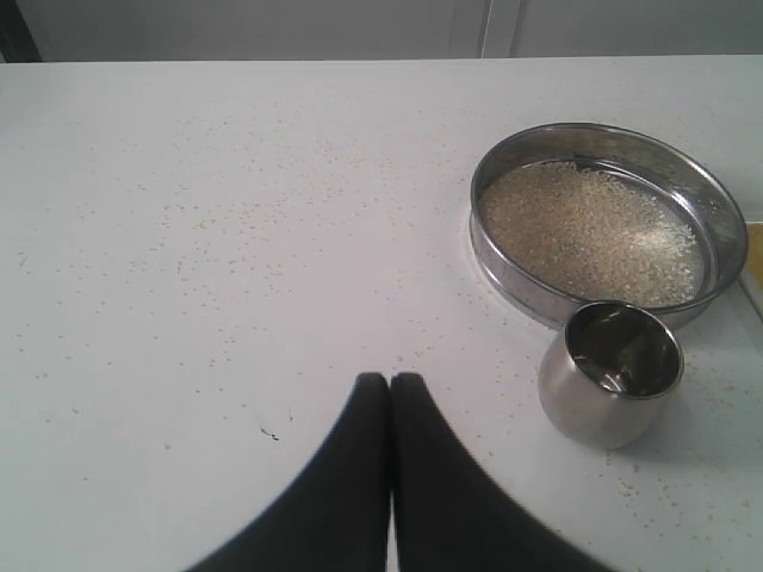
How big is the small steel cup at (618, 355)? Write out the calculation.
Physical size ≈ 9.1 cm
Endpoints: (564, 434), (649, 313)
Apparent size = √((649 − 564)² + (434 − 313)²) = 148 px
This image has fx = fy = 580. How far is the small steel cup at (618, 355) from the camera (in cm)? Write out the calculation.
Depth = focal length × physical size ÷ apparent size = 580 × 9.1 ÷ 148 = 35.7 cm
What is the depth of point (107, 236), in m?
0.484
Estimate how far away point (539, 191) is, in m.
0.531
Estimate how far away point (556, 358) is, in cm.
36.0
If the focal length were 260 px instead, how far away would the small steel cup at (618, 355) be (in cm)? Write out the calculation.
Depth = focal length × physical size ÷ apparent size = 260 × 9.1 ÷ 148 = 16.0 cm
